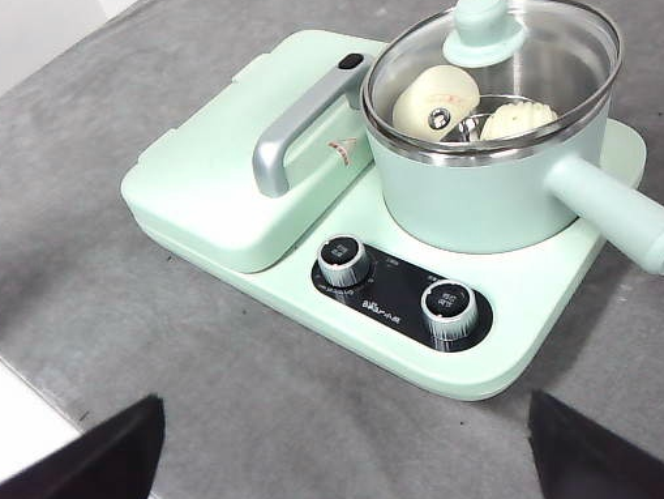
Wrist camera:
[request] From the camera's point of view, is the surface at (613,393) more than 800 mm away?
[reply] no
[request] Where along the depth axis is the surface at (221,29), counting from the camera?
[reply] 830 mm
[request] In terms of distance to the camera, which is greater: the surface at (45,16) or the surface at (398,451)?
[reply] the surface at (45,16)
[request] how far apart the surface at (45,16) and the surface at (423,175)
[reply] 1441 mm
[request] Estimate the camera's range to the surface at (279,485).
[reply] 379 mm
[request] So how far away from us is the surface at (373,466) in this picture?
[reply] 371 mm
